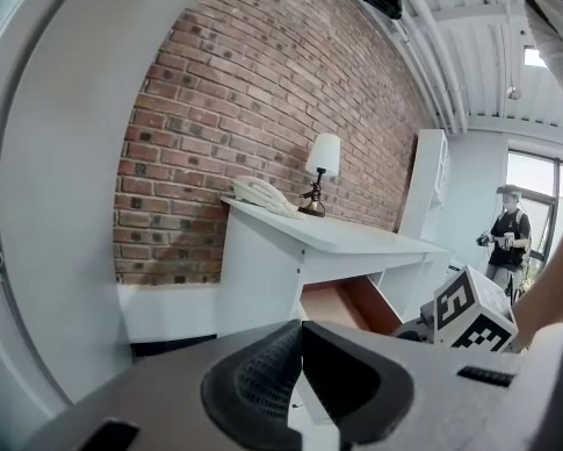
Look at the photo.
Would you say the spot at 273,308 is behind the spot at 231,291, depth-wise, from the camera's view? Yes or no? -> No.
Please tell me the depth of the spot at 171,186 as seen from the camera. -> About 59.2 centimeters.
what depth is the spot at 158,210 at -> About 58.6 centimeters.
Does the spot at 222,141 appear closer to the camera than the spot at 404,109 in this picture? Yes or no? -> Yes.
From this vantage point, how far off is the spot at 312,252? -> About 27.0 centimeters.
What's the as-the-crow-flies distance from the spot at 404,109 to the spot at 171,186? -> About 197.3 centimeters.
